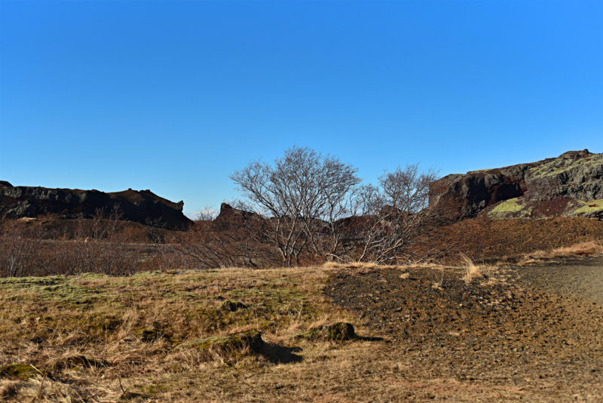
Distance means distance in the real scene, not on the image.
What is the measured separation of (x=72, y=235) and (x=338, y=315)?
47.3 metres

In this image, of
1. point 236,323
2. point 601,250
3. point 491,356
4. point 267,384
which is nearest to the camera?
point 267,384

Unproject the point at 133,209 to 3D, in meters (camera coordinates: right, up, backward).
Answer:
(-30.28, -1.43, -64.44)

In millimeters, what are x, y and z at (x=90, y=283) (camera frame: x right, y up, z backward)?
(-5192, -2016, -8797)

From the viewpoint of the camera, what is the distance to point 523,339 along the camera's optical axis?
6094 mm

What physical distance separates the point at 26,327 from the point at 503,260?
1662 centimetres

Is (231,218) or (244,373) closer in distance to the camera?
(244,373)

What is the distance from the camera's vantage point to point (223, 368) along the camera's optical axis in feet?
15.5

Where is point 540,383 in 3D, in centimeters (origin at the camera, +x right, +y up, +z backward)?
(266, -202, -397)

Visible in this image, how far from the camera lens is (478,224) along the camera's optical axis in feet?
90.1

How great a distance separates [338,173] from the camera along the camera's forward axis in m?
18.7

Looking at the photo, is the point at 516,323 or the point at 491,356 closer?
the point at 491,356

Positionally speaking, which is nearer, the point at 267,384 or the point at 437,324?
the point at 267,384

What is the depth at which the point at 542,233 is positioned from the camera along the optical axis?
23688 millimetres

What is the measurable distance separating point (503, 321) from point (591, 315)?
70.0 inches

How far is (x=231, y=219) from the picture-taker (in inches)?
832

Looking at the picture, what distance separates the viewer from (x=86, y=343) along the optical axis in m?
5.52

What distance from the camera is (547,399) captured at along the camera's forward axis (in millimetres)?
3402

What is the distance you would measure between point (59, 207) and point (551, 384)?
7000cm

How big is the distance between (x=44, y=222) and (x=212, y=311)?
4883 centimetres

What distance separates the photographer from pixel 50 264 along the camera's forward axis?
2036cm

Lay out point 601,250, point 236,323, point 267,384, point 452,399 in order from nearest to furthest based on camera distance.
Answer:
point 452,399
point 267,384
point 236,323
point 601,250

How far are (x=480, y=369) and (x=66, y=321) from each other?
649 cm
